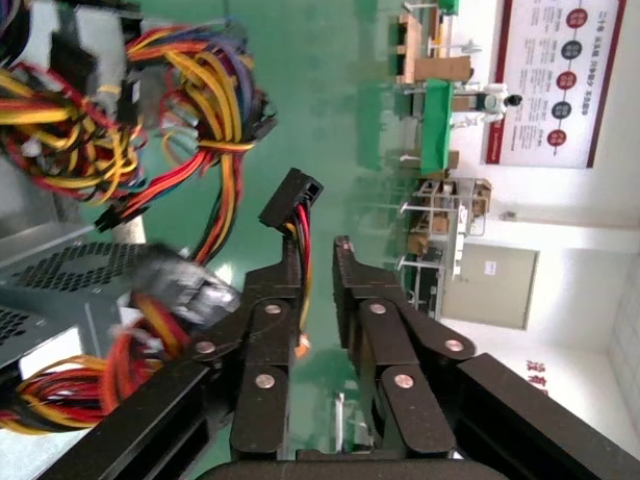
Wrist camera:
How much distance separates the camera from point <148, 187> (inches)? Around 9.1 inches.
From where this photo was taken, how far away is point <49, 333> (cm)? Around 21.2 centimeters.
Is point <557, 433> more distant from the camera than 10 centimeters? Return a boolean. False
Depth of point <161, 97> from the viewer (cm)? Around 26.4 centimeters.
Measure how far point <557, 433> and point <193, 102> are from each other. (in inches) Around 9.5 inches.
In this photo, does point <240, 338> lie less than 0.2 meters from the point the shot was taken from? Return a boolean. True
